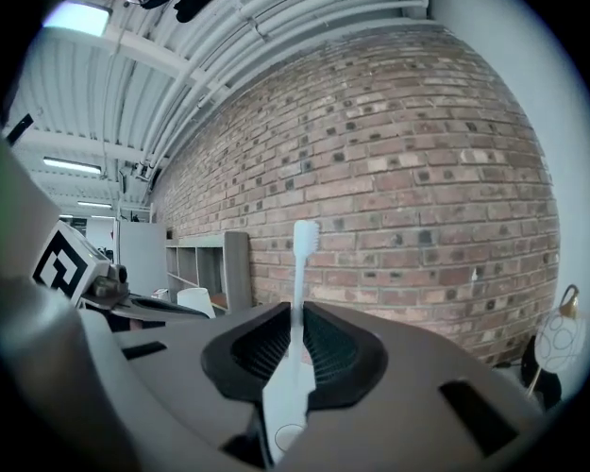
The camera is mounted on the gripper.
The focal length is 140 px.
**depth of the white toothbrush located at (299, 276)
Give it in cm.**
About 11 centimeters.

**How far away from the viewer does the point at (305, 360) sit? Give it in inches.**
About 19 inches.

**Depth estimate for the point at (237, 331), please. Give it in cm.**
About 6 centimeters.

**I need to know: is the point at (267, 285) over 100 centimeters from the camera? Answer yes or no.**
No.

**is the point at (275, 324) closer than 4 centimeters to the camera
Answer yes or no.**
No.

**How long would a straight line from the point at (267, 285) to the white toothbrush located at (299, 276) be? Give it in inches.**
About 21 inches.

